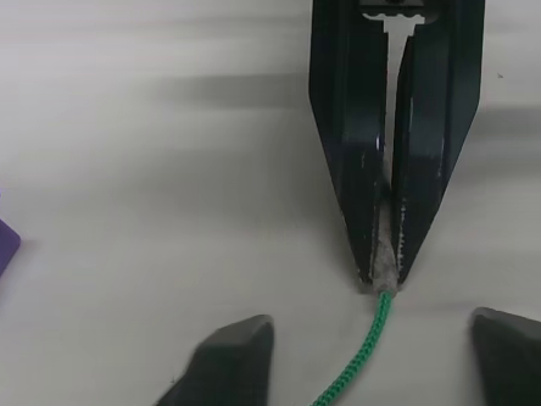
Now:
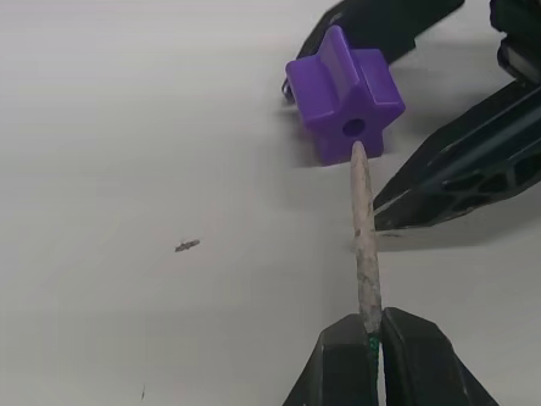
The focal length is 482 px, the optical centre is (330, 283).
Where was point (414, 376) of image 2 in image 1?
on the gripper
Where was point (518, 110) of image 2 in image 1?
moved
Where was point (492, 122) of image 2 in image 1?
moved
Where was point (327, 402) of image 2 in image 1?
on the gripper
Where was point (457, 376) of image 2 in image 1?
on the gripper
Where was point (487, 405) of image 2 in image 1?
on the gripper
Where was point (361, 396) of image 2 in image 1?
on the gripper
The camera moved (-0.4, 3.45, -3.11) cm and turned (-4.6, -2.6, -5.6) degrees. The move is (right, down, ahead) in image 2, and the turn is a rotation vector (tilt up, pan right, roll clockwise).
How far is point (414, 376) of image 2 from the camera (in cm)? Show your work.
Match in image 1: it moves with the camera, so can't triangulate
Depth by eye ≈ 6.9 cm
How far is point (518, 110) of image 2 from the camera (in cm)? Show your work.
Match in image 1: it moved, so can't triangulate
Depth by eye ≈ 11.2 cm
